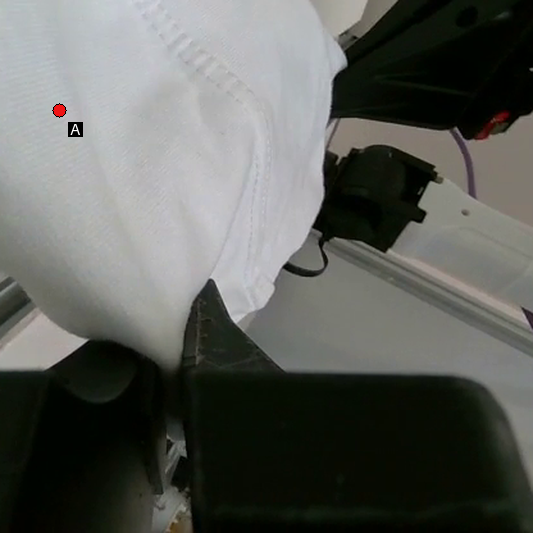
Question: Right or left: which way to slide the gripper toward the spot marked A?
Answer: left

